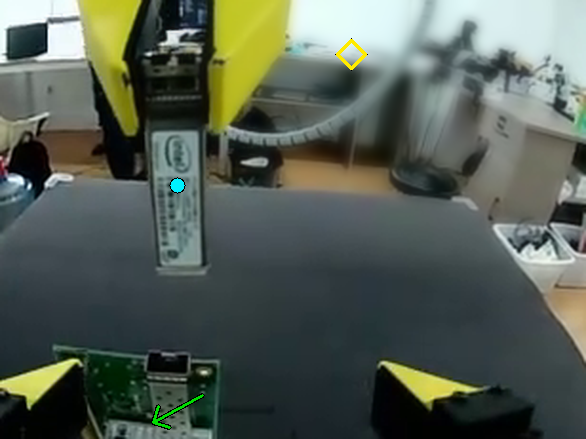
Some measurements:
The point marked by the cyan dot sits 0.1 m from the camera.
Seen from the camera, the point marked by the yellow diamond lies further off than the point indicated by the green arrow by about 2.3 m.
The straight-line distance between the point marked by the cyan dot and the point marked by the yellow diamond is 2.6 m.
